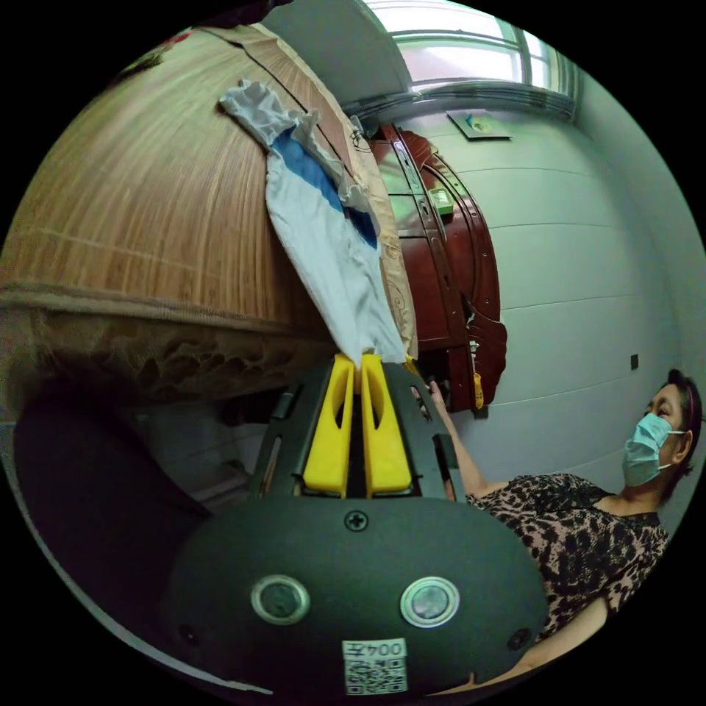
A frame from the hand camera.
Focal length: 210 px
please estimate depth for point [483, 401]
about 166.1 cm
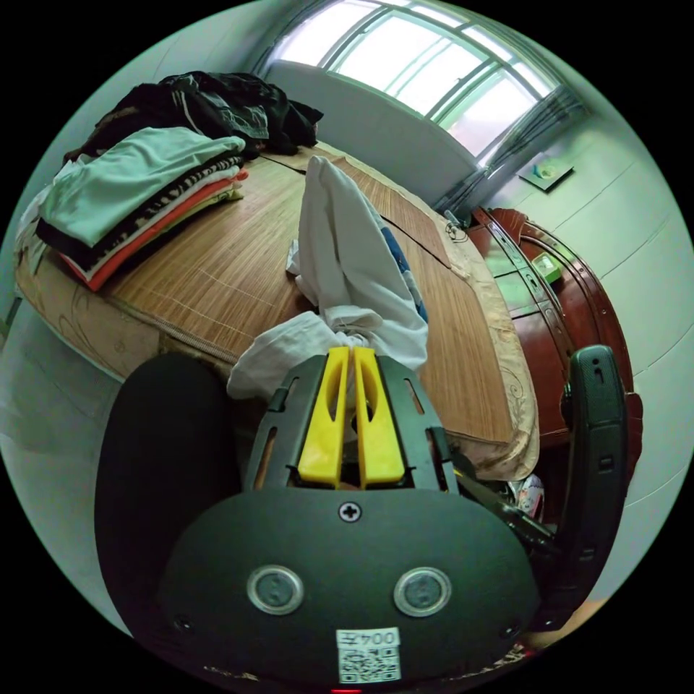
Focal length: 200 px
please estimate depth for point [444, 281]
about 116.9 cm
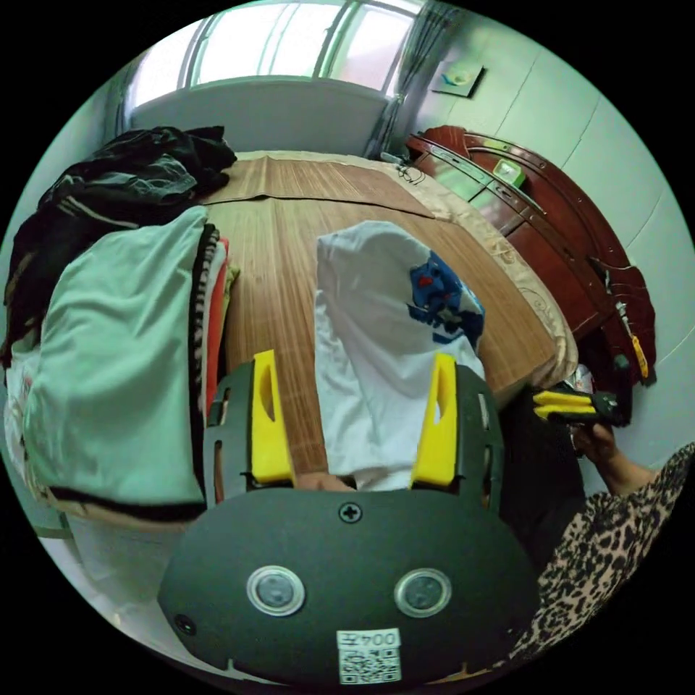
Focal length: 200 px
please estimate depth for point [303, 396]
about 44.8 cm
